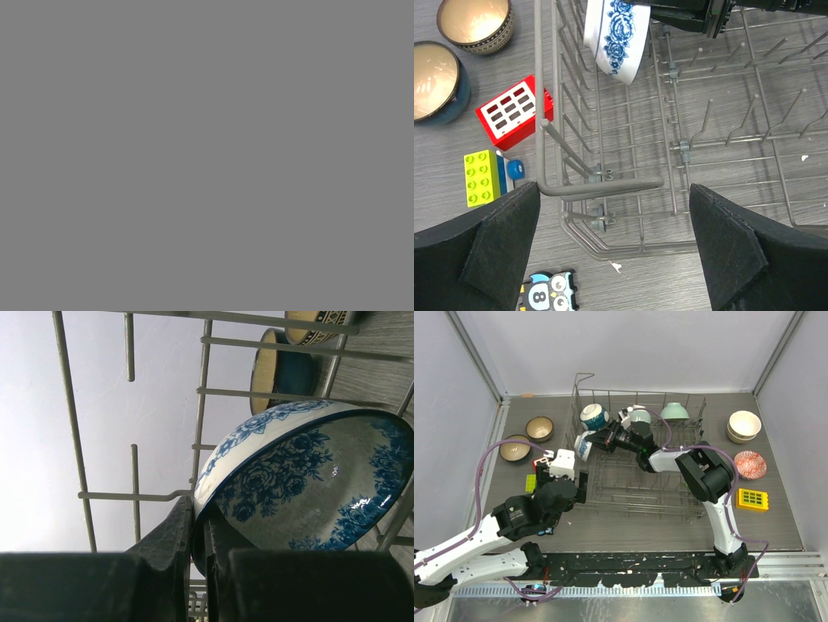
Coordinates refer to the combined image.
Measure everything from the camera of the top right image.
Operator: What's the range from the camera to the dark teal bowl near column 418, row 80?
Robot: Around 0.402 m.
Operator: Does the camera see the owl tile near column 546, row 295 from a shorter distance than the red block near column 516, row 112?
Robot: Yes
Operator: depth of the yellow-green block near column 482, row 176
Robot: 0.326 m or so.
Operator: what is distance of the brown-rimmed bowl near column 473, row 19 to the camera
Robot: The depth is 0.425 m.
Operator: How much distance separates the camera from the spot at column 723, row 161?
Robot: Roughly 0.367 m from the viewpoint.
Operator: Say the depth of the spot at column 793, row 203.
Robot: The depth is 0.350 m.
